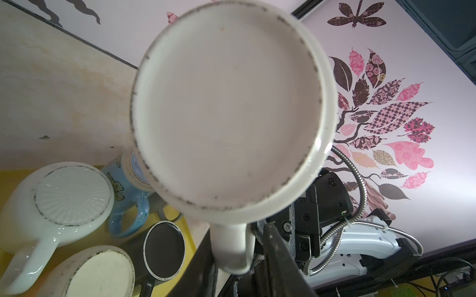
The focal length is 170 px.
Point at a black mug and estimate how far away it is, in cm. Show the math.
Pixel: (154, 250)
Edge pixels: (141, 232), (169, 279)
Span in the image = √((169 - 141)² + (279 - 232)²) = 55 px
True span ≈ 7.7 cm
Depth = focal length × true span / span in the image = 170 × 7.7 / 55 = 23.8 cm
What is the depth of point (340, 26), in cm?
71.9
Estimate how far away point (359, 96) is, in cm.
67.3
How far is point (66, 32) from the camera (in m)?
0.430
